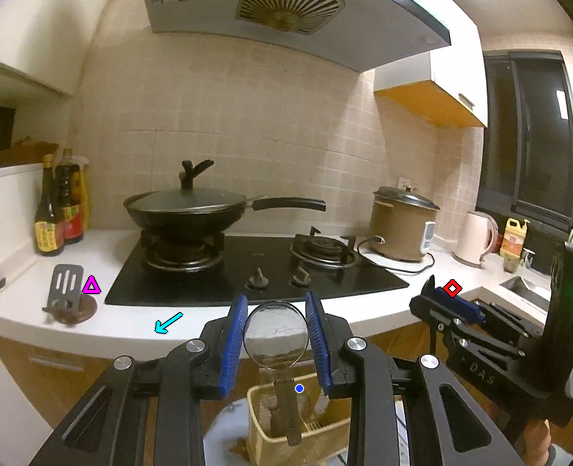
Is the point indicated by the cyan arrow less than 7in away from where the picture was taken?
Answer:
no
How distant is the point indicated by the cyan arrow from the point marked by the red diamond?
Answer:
31in
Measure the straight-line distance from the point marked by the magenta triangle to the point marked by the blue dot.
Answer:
18in
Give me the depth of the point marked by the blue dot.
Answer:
10in
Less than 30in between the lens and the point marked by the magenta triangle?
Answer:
yes
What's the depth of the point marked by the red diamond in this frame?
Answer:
25in
